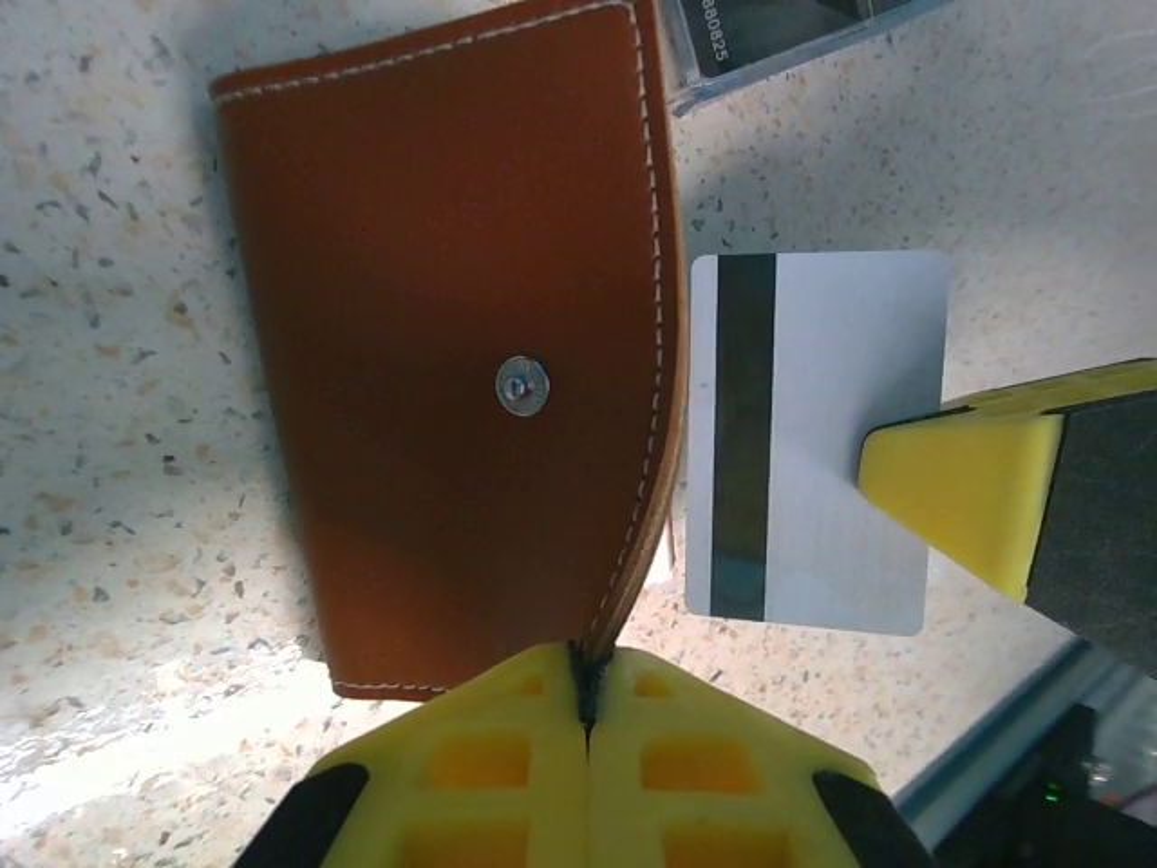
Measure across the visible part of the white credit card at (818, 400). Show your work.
True size ≈ 8.4 cm
Opposite edges: (814, 624), (822, 254)
Apparent size = √((822 - 814)² + (624 - 254)²) = 370 px
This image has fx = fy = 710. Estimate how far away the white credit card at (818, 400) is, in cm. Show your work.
Distance = focal length × true size / apparent size = 710 × 8.4 / 370 = 16.1 cm
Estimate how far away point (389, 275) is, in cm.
10.7
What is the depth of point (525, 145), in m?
0.096
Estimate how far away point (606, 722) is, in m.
0.070
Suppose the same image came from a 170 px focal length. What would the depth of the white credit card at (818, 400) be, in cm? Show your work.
Distance = focal length × true size / apparent size = 170 × 8.4 / 370 = 3.9 cm
